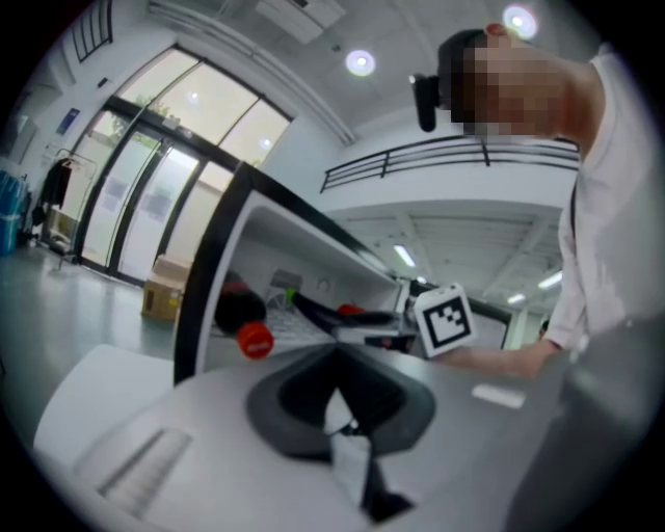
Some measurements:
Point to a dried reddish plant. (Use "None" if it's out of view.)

None

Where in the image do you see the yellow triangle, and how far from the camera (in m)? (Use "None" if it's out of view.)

None

